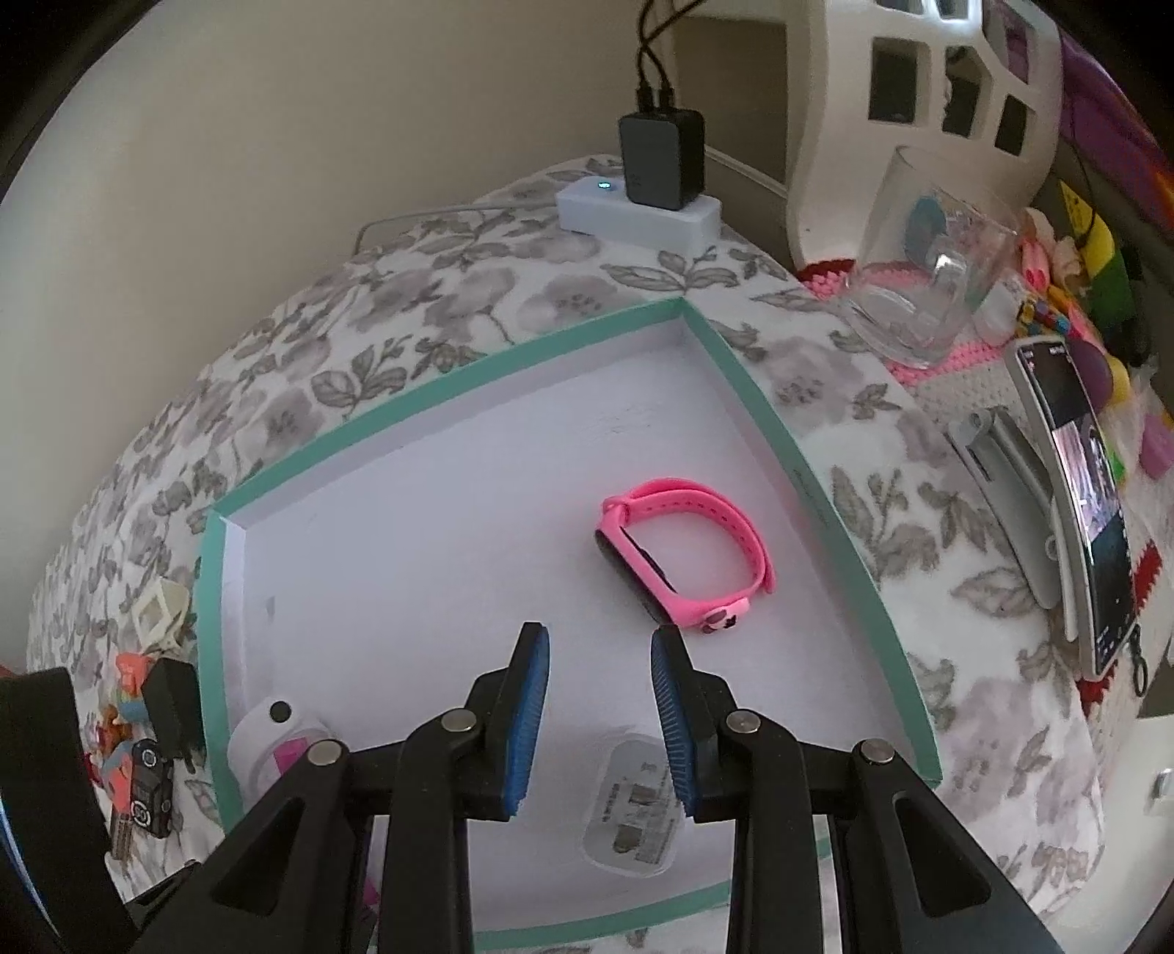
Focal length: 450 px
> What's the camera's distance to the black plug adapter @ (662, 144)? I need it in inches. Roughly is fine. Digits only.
8
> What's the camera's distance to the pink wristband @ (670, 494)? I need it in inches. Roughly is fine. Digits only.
7
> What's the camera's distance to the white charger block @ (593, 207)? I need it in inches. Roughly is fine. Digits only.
10
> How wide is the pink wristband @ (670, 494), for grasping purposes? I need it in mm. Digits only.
61
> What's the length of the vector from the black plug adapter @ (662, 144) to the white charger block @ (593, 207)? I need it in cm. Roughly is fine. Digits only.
8
